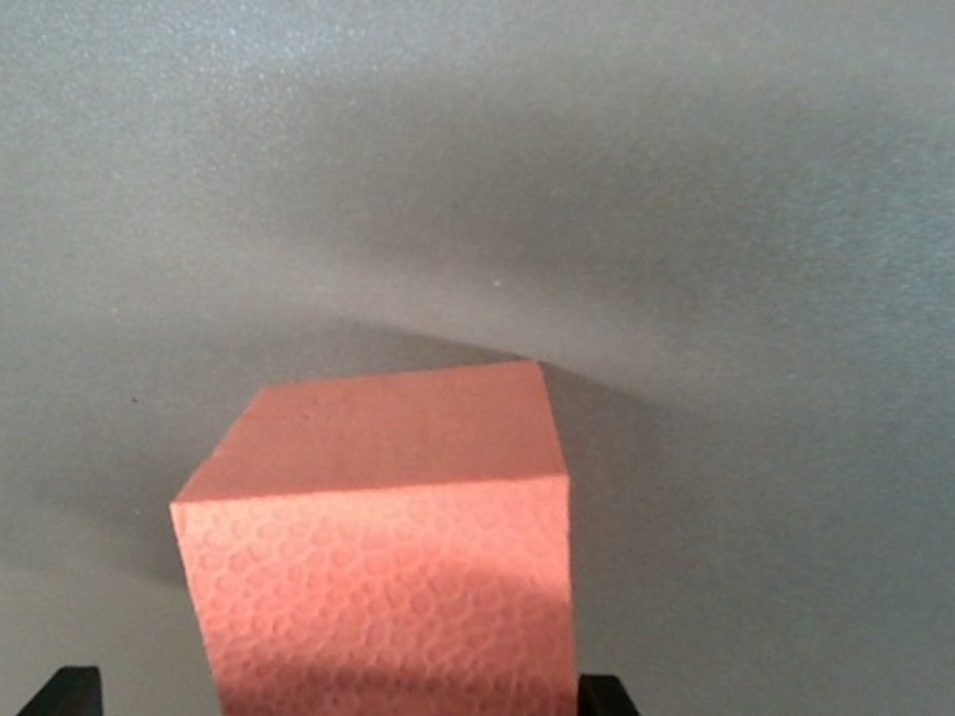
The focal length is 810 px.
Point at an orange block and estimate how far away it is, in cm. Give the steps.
Location: (373, 527)
Endpoints: (192, 596), (568, 580)
Span in the image = sqrt((568 - 192)^2 + (596 - 580)^2) = 376 px
Actual span ≈ 5.8 cm
Depth = focal length * actual span / span in the image = 810 * 5.8 / 376 = 12.5 cm
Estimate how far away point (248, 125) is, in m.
0.16
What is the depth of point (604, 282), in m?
0.16
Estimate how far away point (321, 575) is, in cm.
12.3
